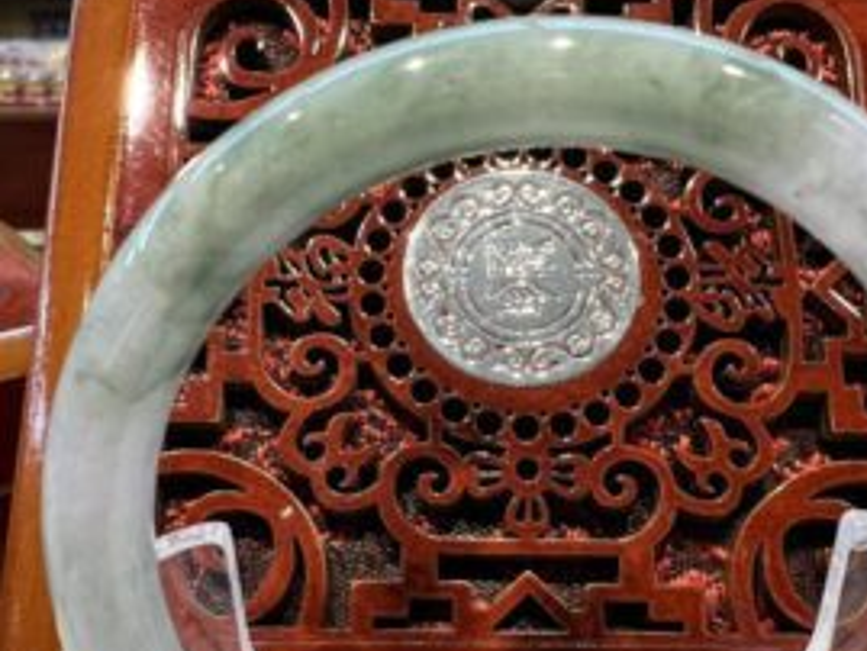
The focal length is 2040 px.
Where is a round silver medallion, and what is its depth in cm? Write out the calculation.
Position in the image: (520, 278)
Edges: (407, 256), (639, 298)
Apparent size = sqrt((639 - 407)**2 + (298 - 256)**2) = 236 px
Physical size ~ 2.3 cm
Depth = focal length * physical size / apparent size = 2040 * 2.3 / 236 = 19.9 cm
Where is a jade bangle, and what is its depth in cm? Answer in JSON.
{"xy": [491, 117], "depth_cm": 15.0}
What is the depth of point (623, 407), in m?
0.21
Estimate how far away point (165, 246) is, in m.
0.15
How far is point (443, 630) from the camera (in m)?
0.20
